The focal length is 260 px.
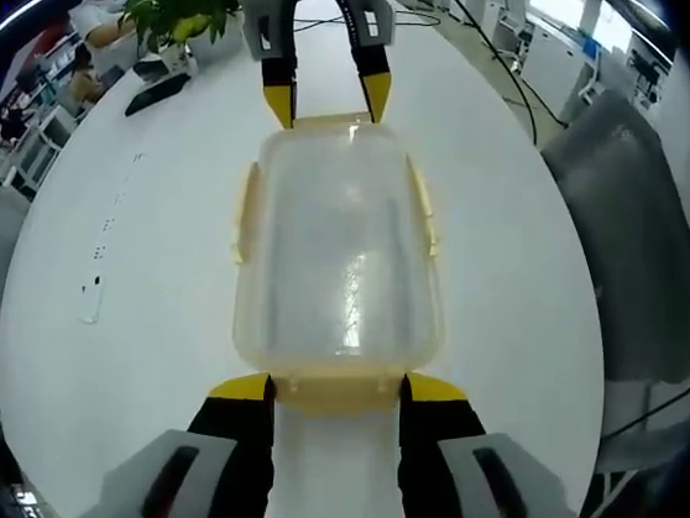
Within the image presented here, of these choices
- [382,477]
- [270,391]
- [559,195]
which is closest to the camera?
[270,391]

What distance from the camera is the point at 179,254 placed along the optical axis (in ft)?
0.729

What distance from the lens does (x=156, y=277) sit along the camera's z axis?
0.698ft

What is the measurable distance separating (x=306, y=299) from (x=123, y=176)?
364 millimetres

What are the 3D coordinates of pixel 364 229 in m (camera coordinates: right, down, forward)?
(0.016, -0.024, 0.214)

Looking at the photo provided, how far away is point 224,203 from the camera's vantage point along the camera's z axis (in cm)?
24.3

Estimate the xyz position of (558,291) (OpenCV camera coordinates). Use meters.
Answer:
(0.213, 0.033, 0.195)

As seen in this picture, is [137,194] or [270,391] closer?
[270,391]

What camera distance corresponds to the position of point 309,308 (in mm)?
190

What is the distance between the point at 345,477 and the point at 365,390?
0.358ft

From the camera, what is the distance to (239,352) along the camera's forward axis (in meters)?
0.184

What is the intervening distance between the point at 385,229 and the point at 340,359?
10.9 centimetres

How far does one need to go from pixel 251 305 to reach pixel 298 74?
14.72 inches

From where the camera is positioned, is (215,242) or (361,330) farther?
(215,242)

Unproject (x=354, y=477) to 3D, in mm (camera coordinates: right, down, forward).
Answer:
(8, 164, 145)

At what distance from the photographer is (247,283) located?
7.86 inches

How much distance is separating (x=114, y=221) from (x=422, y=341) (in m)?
0.387

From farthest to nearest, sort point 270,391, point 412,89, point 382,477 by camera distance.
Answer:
point 412,89 > point 382,477 > point 270,391

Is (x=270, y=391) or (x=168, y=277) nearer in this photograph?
(x=270, y=391)

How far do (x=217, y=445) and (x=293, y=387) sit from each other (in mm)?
58

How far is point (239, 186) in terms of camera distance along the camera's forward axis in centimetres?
25.2

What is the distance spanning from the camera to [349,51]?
38.6cm

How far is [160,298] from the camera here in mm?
204
